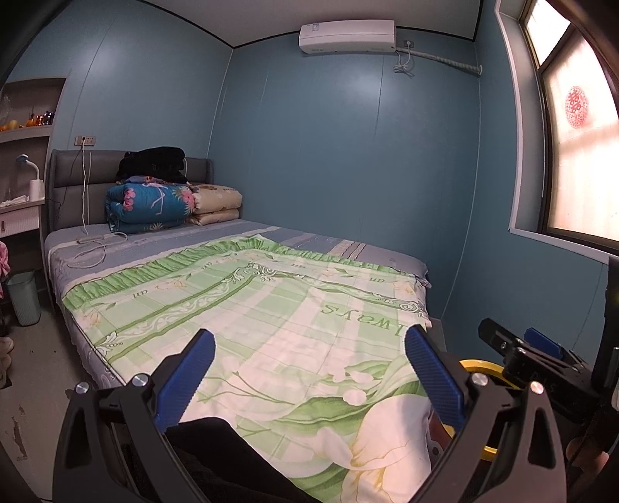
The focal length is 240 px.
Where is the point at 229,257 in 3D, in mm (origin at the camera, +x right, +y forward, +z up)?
(-384, 1105, 28)

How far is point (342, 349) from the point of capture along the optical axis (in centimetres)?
56.0

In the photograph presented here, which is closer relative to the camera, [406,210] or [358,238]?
[406,210]

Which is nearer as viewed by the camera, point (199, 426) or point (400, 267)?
point (199, 426)

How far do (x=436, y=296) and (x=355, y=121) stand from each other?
1.626 m

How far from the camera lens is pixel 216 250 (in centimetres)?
118.1

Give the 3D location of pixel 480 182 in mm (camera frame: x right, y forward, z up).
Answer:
(1256, 1343, 593)

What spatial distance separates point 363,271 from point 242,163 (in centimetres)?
185.1

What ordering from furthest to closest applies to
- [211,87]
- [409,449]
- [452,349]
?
[211,87], [452,349], [409,449]

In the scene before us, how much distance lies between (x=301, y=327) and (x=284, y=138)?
1.948 meters

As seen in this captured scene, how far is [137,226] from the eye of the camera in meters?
1.290

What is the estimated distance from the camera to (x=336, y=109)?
1776 millimetres

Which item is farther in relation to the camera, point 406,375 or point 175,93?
point 175,93

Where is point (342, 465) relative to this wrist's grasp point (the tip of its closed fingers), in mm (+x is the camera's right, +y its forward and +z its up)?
(48, 122, -261)

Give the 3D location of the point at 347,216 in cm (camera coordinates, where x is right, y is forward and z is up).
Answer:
(31.5, 195.8, 38.9)

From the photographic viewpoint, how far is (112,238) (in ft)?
3.723

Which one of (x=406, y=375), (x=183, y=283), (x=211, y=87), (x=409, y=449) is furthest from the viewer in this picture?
(x=211, y=87)

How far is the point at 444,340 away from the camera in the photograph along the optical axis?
1.457m

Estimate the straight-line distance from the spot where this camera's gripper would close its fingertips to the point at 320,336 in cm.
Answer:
50.7

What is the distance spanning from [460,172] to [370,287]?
1.334m

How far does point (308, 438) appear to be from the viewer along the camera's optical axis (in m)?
0.300

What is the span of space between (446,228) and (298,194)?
1309 mm

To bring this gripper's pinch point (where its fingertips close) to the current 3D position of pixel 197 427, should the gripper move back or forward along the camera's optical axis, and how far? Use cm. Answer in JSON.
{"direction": "forward", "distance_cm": 12.5}

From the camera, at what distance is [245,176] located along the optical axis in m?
2.281

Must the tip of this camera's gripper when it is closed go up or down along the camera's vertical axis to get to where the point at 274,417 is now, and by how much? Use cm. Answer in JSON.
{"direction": "down", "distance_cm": 22.2}

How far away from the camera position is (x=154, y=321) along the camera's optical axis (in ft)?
1.713

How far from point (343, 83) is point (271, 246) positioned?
65.00 inches
